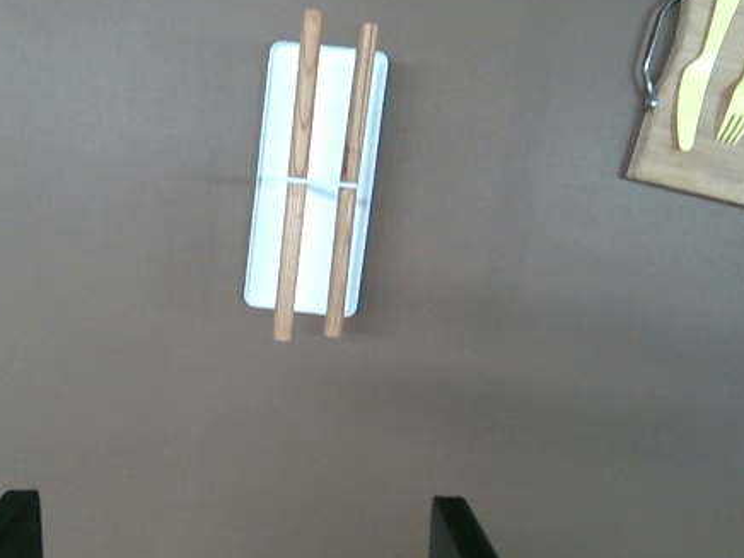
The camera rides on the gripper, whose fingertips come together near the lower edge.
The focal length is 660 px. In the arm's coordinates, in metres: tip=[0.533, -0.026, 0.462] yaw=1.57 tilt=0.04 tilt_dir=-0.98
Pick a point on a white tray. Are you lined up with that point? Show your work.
White tray: at (316, 234)
Where the gripper would land: (279, 317)
Gap right in the picture ≈ 0.031 m
Gap up in the picture ≈ 0.060 m
Picture right, in the arm's axes = (cos(yaw), sin(yaw)) = (cos(1.57), sin(1.57)) = (0.001, 1.000)
Picture up, in the arm's axes = (-sin(yaw), cos(yaw)) = (-1.000, 0.001)
Move = gap right * picture right + gap up * picture up = 0.031 * (0.001, 1.000) + 0.060 * (-1.000, 0.001) = (-0.060, 0.031) m
Target = tip + move = (0.533, -0.026) + (-0.060, 0.031) = (0.473, 0.005) m
Distance to move = sqrt((-0.060)^2 + 0.031^2) = 0.068 m
Lined up (within 0.02 m)? 0.068 >= 0.02, so no
